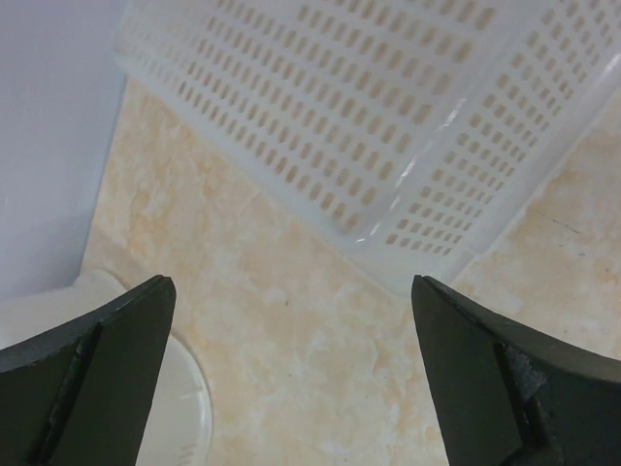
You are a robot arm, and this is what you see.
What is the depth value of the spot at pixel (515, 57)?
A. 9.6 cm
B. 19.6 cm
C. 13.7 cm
B
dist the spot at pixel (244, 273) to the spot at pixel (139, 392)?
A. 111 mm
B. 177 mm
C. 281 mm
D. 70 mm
C
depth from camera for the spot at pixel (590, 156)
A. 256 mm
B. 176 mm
A
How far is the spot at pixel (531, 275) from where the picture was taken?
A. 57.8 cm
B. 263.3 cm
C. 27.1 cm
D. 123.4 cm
C
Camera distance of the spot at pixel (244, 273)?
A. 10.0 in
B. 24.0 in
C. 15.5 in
C
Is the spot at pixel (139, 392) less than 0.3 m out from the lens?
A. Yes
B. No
A
